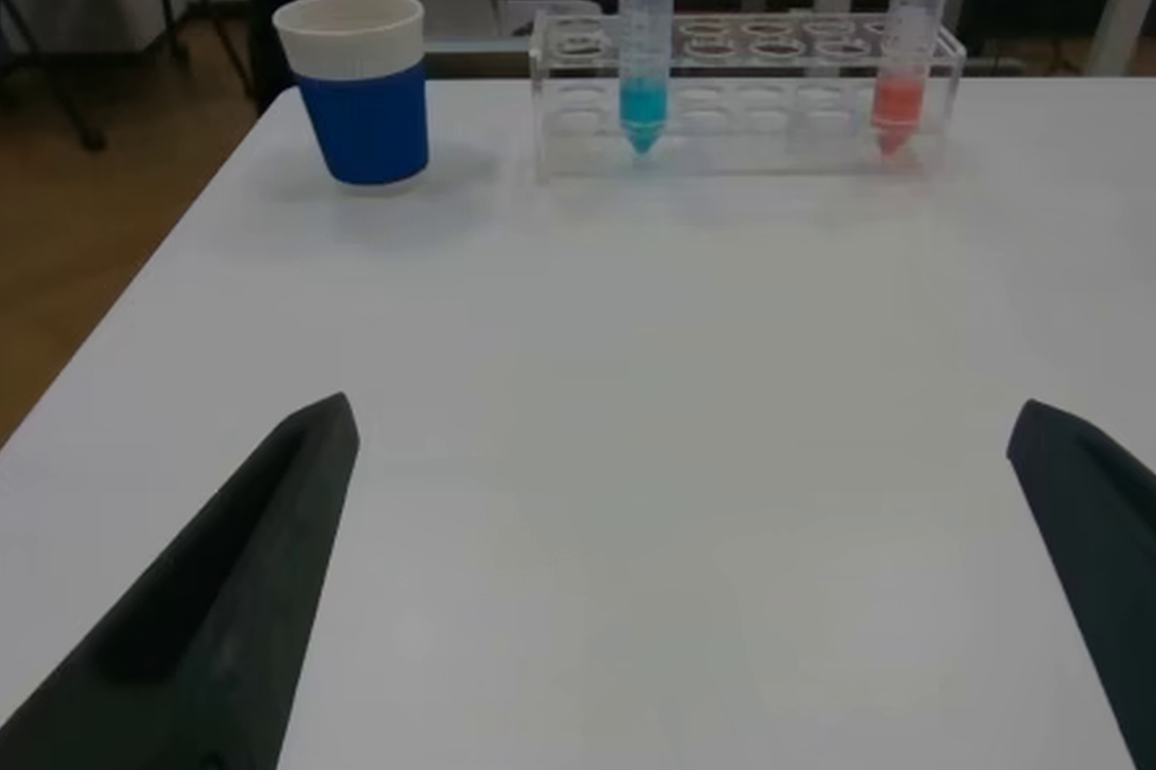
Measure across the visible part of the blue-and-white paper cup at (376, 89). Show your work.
True size ≈ 6.3 cm
Opposite edges: (301, 92), (423, 88)
Size in pixels = √((423 − 301)² + (92 − 88)²) = 122 px
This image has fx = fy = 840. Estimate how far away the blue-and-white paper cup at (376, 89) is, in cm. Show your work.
Depth = focal length × true size ÷ size in pixels = 840 × 6.3 ÷ 122 = 43.4 cm
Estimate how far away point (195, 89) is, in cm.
257.8
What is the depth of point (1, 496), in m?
0.31
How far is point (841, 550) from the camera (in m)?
0.29
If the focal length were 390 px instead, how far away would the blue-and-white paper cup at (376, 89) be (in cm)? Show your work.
Depth = focal length × true size ÷ size in pixels = 390 × 6.3 ÷ 122 = 20.1 cm
